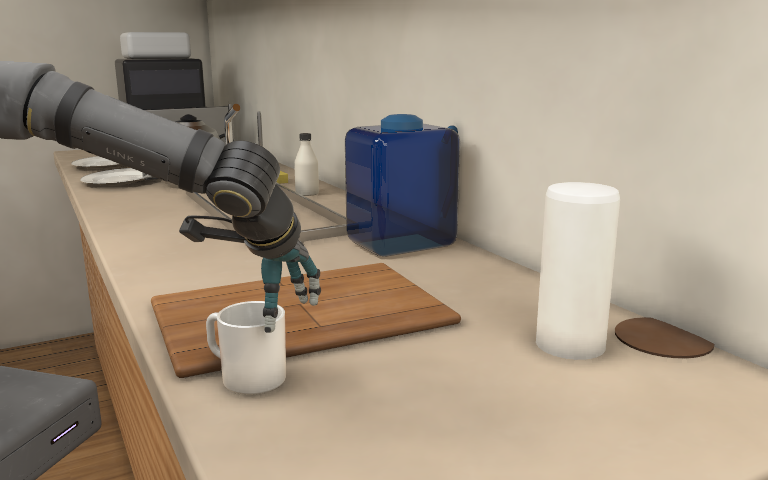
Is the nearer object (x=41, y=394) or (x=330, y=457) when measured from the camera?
(x=330, y=457)

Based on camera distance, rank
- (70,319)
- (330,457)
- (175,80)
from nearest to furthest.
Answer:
(330,457)
(175,80)
(70,319)

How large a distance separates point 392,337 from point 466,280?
0.293m

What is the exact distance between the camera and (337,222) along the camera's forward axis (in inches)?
65.30

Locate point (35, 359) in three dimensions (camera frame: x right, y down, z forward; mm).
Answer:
(-1552, 532, 2972)

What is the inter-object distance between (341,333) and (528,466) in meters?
0.369

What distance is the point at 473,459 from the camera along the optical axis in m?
0.714

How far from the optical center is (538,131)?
4.099 ft

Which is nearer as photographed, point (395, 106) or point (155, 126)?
point (155, 126)

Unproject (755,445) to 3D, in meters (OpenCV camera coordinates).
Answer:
(0.411, 0.227, 0.737)

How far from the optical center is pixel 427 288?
3.997ft

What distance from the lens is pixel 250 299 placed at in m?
1.118

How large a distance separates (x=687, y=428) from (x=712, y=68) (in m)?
0.491

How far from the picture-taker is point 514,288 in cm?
121.7

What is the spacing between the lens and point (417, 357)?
3.111 feet

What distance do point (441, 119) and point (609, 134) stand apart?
503mm

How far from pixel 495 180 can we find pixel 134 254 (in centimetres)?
78.0

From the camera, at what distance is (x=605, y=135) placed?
1.108 meters

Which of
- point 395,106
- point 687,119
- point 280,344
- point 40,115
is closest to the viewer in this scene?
point 40,115

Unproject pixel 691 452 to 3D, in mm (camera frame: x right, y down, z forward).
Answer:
(334, 231, 725)

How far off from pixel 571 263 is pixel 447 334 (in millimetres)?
227

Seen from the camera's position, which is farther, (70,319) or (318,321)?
(70,319)

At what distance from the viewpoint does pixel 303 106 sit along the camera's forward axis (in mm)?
2253
